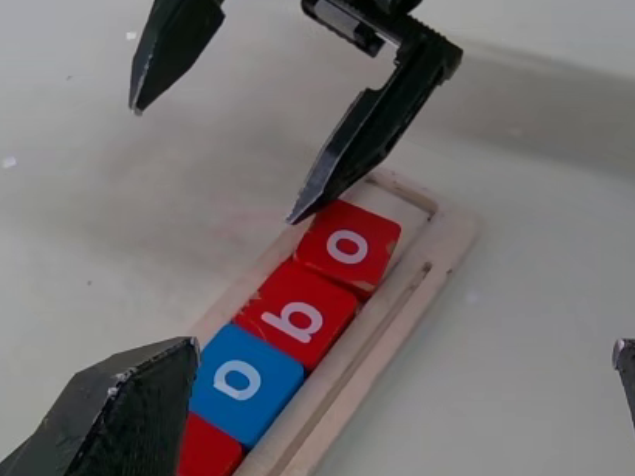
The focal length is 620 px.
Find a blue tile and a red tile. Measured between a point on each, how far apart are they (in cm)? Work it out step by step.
Blue tile: at (248, 380), depth ≈ 18.8 cm
Red tile: at (299, 312), depth ≈ 20.2 cm
Gap across the image ≈ 2.6 cm
Depth gap = 20.2 - 18.8 = 1.4 cm
Total distance = sqrt(gap across the image^2 + depth gap^2) = sqrt(2.6^2 + 1.4^2) = 3.0 cm
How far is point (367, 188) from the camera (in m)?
0.244
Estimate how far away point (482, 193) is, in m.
0.250
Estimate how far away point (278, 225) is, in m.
0.232
